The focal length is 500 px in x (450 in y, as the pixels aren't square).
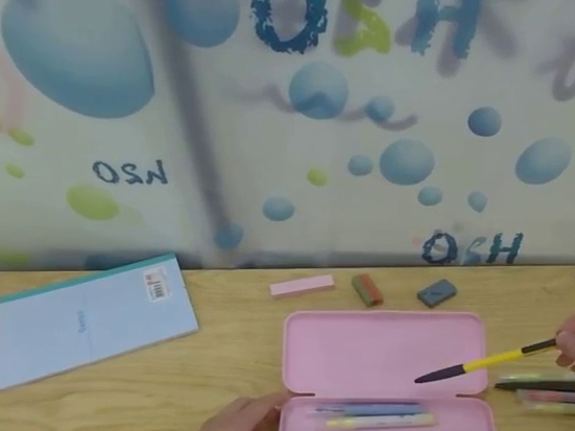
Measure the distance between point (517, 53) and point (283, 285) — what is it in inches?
14.48

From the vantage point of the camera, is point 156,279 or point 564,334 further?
point 156,279

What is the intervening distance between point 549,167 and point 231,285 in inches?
15.60

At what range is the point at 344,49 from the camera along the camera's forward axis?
1.591 feet

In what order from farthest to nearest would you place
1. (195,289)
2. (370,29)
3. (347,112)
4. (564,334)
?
(195,289) > (347,112) > (370,29) > (564,334)

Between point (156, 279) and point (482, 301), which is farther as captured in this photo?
point (156, 279)

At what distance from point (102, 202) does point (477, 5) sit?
0.447 m

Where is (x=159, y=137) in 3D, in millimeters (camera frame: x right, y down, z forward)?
(-126, -85, 525)

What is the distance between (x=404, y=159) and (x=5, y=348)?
0.490 metres

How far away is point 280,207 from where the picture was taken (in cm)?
59.9

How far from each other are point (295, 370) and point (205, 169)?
9.88 inches

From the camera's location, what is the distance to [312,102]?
516 mm

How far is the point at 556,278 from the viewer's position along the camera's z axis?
0.582m

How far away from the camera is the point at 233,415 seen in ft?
1.334

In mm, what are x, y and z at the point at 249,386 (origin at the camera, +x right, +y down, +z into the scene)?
(-39, 195, 495)

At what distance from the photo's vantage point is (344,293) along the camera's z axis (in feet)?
1.943

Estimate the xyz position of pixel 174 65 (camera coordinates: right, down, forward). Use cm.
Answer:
(-9.8, -14.5, 46.8)

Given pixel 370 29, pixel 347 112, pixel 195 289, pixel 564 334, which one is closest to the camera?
pixel 564 334

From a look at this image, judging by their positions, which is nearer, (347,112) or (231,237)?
(347,112)

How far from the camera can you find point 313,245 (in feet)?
2.050

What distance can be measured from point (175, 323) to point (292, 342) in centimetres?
15.3

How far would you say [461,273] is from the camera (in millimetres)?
612

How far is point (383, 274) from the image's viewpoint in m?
0.624
